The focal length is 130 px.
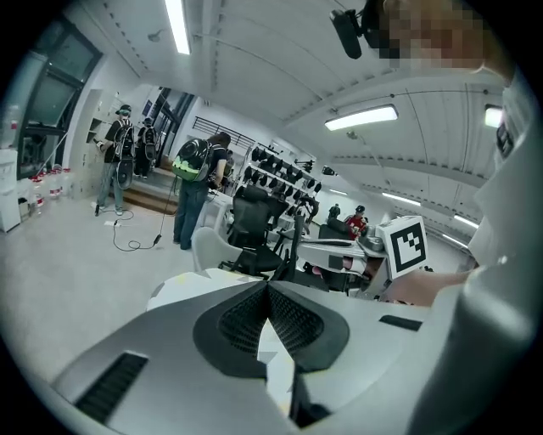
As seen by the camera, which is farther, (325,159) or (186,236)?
(325,159)

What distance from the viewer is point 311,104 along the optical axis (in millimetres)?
1765

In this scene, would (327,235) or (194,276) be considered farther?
(327,235)

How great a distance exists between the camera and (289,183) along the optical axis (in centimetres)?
276.9

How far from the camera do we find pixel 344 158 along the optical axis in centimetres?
321.3

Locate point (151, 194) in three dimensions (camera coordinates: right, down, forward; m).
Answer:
(-2.265, -0.452, 1.953)

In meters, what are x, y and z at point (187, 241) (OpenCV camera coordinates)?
(-1.037, 0.298, 1.462)

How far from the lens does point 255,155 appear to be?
2.310 m

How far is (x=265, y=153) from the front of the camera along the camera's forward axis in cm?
234.1

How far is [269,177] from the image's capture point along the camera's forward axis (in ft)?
8.515

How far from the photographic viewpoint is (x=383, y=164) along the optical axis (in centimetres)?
226.6

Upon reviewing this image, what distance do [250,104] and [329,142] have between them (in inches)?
83.84

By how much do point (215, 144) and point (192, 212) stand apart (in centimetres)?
80.3

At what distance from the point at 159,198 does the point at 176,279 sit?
8.444 ft

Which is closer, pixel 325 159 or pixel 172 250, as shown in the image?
pixel 172 250

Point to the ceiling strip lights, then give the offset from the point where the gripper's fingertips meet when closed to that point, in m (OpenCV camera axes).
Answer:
[361,118], offset (1.208, -1.371, 1.109)

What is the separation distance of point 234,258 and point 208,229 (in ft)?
1.107

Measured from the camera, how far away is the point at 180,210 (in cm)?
137.4
